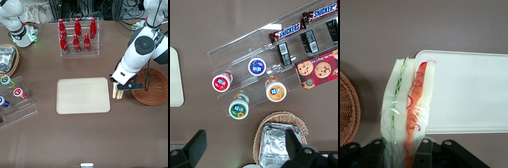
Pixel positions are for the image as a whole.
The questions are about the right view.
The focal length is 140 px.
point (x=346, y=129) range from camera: 38.9 cm.
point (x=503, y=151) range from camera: 49.4 cm.
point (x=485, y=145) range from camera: 48.1 cm.
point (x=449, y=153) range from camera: 10.0 cm.
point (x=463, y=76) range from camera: 42.8 cm.
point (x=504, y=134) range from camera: 48.2 cm.
